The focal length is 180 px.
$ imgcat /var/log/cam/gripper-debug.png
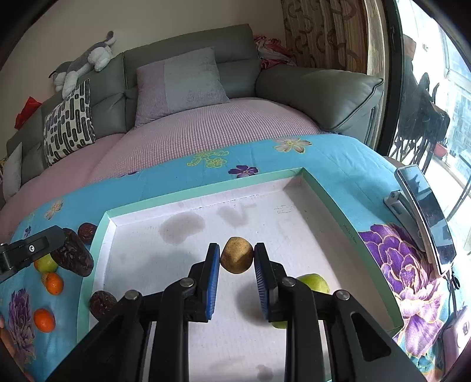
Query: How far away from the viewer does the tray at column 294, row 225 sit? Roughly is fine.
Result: 0.20 metres
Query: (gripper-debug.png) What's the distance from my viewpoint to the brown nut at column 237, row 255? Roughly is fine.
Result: 0.12 metres
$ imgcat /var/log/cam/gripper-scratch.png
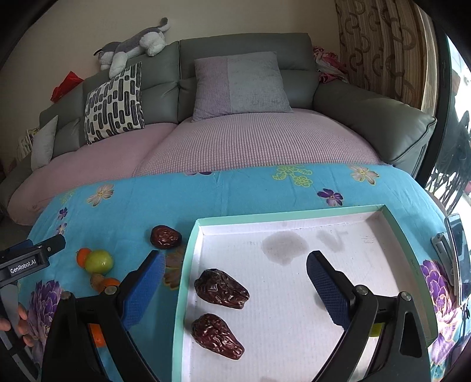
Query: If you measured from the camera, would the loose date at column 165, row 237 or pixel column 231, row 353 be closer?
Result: pixel column 231, row 353
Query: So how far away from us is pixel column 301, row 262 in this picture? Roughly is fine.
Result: 0.20 metres
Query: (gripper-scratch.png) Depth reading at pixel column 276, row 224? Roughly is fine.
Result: 0.23 metres
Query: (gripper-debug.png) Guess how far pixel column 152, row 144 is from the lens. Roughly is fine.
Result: 0.44 metres
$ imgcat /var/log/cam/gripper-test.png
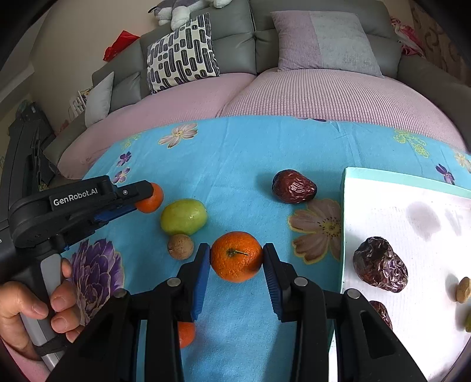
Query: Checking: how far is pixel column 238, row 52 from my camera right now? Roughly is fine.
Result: 0.64 metres
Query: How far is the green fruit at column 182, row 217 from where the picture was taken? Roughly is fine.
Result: 0.17 metres
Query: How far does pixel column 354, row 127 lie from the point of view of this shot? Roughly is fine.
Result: 0.23 metres
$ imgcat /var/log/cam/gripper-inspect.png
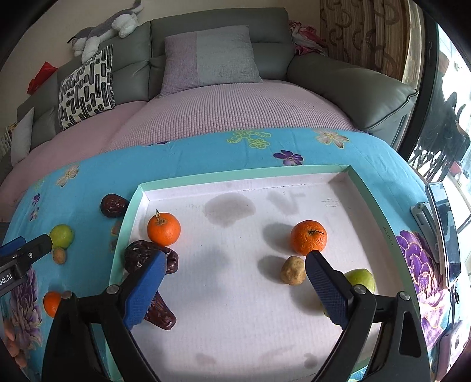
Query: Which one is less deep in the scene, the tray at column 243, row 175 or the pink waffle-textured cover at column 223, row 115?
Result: the tray
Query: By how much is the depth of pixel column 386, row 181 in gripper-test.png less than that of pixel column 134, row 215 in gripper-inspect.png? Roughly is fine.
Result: 0.06 metres
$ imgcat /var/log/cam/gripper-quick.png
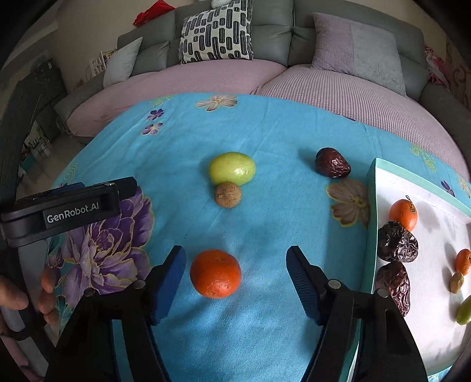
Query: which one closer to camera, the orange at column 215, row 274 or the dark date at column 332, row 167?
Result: the orange
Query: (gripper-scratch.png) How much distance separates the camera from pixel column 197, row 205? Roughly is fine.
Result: 0.30 metres
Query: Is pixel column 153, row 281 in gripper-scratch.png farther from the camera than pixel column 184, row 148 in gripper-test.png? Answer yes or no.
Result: no
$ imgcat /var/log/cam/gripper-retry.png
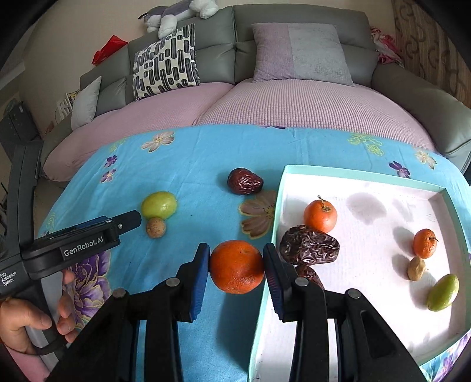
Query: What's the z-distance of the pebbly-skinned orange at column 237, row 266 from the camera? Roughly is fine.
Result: 0.11 metres
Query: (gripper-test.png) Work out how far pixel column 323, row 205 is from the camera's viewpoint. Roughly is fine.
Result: 0.17 metres
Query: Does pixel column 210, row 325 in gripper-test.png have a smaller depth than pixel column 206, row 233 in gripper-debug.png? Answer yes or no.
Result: yes
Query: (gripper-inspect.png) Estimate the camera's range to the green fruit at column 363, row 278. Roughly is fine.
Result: 0.11 metres
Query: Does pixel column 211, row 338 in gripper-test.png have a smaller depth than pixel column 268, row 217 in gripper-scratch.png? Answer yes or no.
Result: yes
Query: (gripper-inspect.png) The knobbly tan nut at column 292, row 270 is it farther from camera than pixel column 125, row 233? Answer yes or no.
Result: no
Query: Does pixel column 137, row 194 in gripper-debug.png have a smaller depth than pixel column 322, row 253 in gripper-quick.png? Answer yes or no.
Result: no
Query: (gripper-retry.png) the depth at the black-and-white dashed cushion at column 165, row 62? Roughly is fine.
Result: 0.63 metres
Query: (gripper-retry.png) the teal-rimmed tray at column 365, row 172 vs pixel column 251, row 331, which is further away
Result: the teal-rimmed tray at column 365, row 172
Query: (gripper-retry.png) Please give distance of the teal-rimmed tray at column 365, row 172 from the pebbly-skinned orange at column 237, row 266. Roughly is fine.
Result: 0.20 metres
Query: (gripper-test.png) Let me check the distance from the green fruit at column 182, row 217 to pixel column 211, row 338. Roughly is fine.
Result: 0.12 metres
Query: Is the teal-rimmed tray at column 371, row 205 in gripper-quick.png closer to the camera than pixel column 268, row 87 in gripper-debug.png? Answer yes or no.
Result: yes
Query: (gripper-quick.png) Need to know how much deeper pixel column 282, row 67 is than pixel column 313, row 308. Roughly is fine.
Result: 0.59 metres
